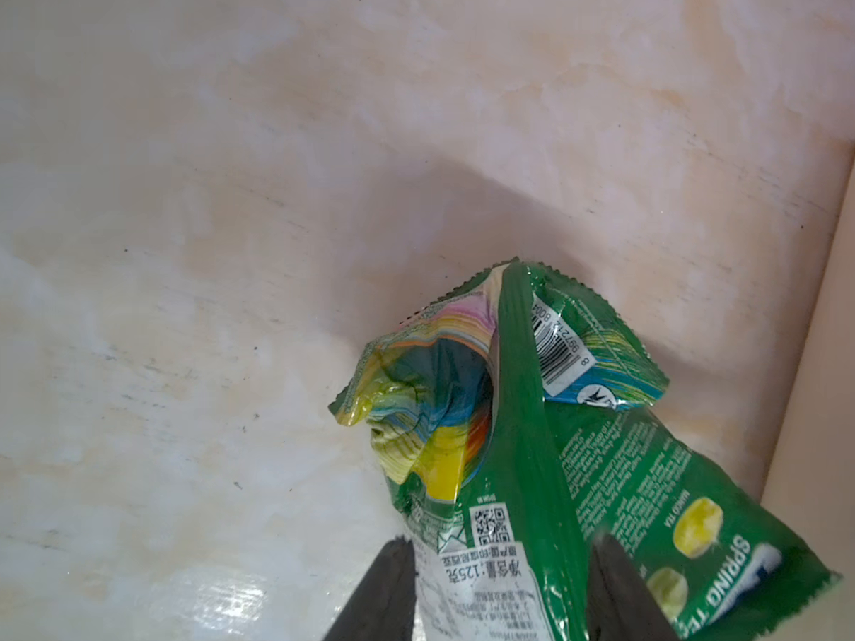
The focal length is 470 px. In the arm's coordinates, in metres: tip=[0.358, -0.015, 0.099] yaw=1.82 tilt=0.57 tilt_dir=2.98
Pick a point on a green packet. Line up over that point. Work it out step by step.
Green packet: at (544, 481)
Spot straight below the gripper: (467, 515)
Error right in the image ≈ 0.018 m
Error up in the image ≈ 0.010 m
Image right, in the arm's axes = (cos(yaw), sin(yaw)) = (cos(1.82), sin(1.82)) = (-0.247, 0.969)
Image up, in the arm's axes = (-sin(yaw), cos(yaw)) = (-0.969, -0.247)
Move = error right × image right + error up × image up = 0.018 × (-0.247, 0.969) + 0.010 × (-0.969, -0.247) = (-0.014, 0.015) m
Target = tip + move = (0.358, -0.015) + (-0.014, 0.015) = (0.344, 0.000) m
Length of the move = √((-0.014)² + 0.015²) = 0.021 m
Lined up to begin with (within 0.02 m)? 0.021 ≥ 0.02, so no
